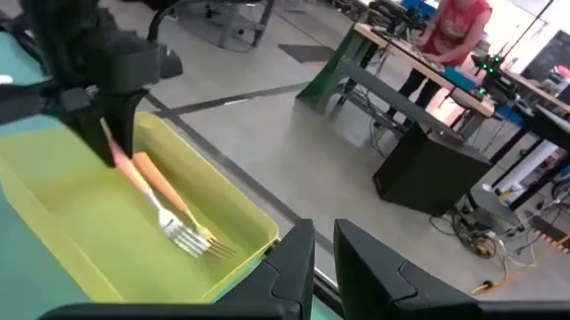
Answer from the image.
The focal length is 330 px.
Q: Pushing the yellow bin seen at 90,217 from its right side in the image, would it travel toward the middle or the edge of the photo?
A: the edge
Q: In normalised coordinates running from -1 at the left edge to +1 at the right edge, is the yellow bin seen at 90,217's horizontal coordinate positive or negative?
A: negative
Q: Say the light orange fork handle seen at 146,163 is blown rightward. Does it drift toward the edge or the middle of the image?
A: the middle
